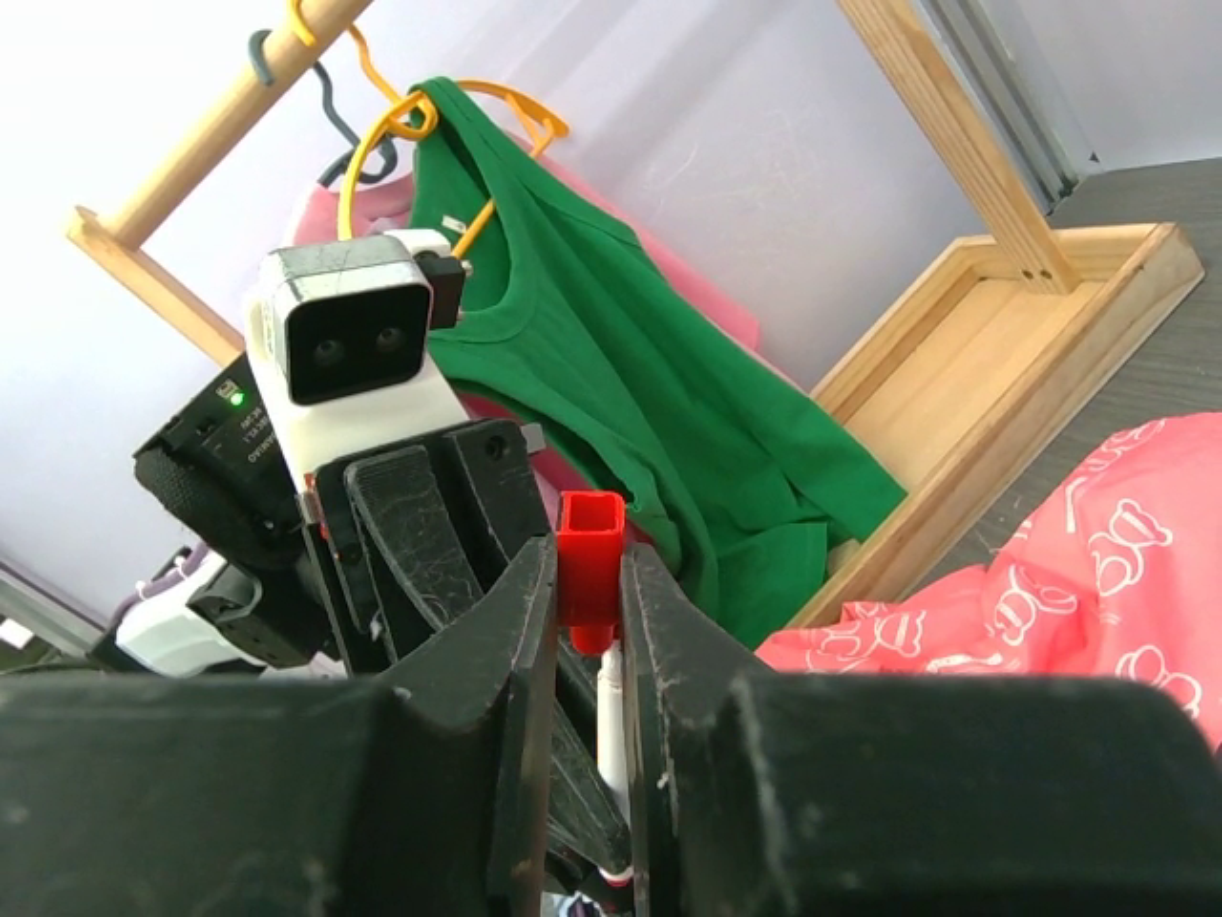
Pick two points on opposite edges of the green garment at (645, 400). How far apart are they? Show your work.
Real size ~ 41.8 cm
Edges: (417, 192), (825, 564)
Apparent size = sqrt((825 - 417)**2 + (564 - 192)**2) = 552 px
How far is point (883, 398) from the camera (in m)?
0.746
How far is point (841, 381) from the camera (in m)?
0.759
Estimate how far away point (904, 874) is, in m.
0.029
